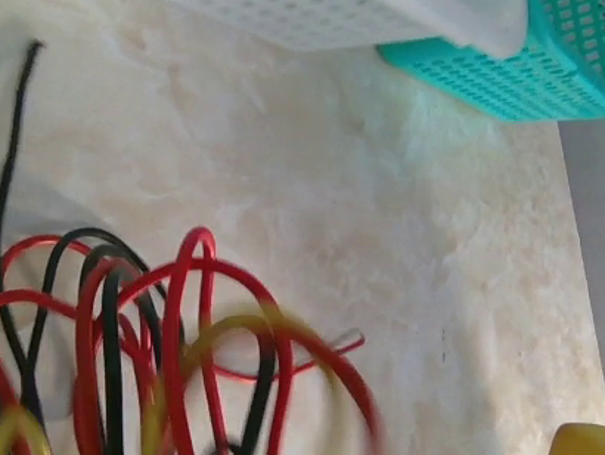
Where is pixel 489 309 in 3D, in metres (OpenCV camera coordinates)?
(0.136, 0.060, 0.436)

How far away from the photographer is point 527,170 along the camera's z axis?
1.800ft

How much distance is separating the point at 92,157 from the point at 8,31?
0.050 meters

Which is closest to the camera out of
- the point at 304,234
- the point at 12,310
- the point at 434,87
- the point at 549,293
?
the point at 12,310

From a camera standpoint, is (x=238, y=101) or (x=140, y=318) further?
(x=238, y=101)

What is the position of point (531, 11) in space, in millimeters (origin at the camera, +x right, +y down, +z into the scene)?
(111, -105, 293)

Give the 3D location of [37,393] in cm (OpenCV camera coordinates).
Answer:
(-8.3, 5.2, 17.4)

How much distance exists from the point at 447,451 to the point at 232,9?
0.918 feet

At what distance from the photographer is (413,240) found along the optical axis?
0.371 meters

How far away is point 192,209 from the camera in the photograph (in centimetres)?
23.8

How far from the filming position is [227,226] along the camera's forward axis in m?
0.252

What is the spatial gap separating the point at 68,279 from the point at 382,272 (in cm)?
19.3

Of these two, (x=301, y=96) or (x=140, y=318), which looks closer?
(x=140, y=318)

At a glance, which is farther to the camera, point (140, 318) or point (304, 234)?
point (304, 234)

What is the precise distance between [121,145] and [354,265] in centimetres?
14.9

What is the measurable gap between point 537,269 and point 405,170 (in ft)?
0.706

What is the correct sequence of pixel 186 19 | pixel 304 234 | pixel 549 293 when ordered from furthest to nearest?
pixel 549 293
pixel 304 234
pixel 186 19

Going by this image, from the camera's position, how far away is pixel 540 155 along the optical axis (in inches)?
23.01

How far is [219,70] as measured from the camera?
26.5cm

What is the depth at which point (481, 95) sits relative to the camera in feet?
1.402

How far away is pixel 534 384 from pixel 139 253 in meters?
0.378

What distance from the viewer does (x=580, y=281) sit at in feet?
1.999

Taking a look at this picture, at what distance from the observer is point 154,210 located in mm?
223
